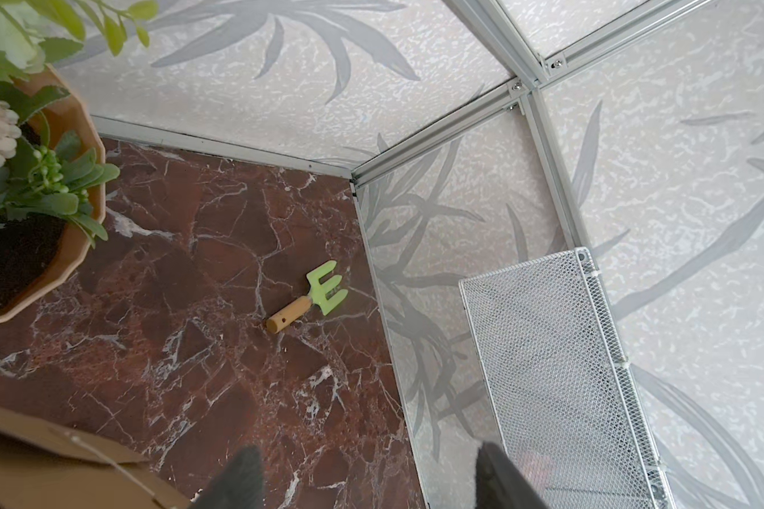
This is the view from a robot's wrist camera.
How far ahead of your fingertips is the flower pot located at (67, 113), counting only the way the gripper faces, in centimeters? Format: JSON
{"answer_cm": 20.9}
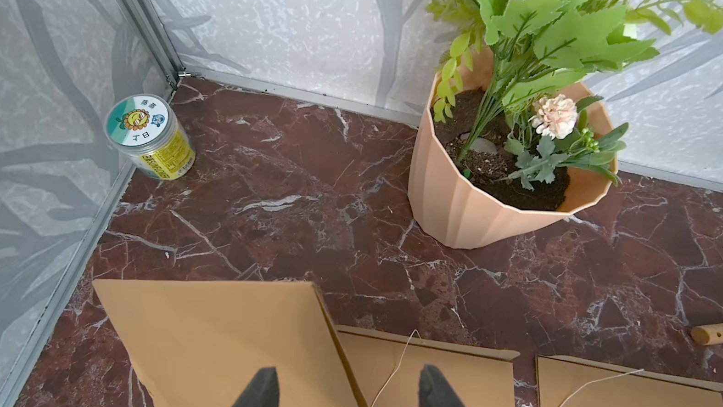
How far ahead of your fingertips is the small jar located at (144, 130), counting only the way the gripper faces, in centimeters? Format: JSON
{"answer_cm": 33.6}
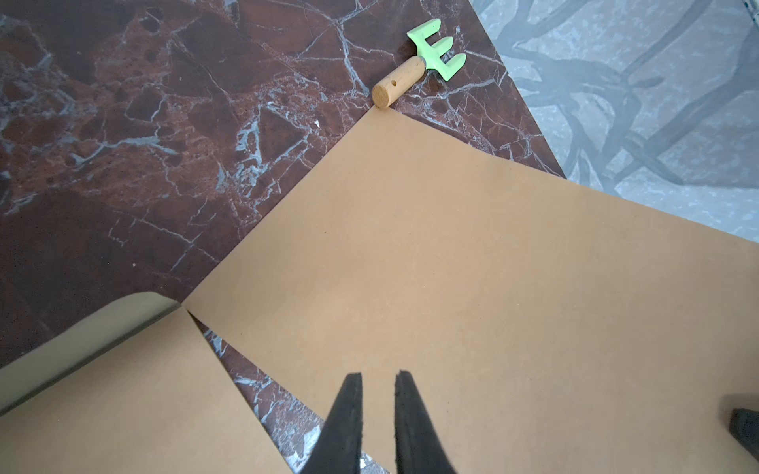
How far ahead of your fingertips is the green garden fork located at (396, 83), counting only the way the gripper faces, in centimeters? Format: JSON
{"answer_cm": 23.9}
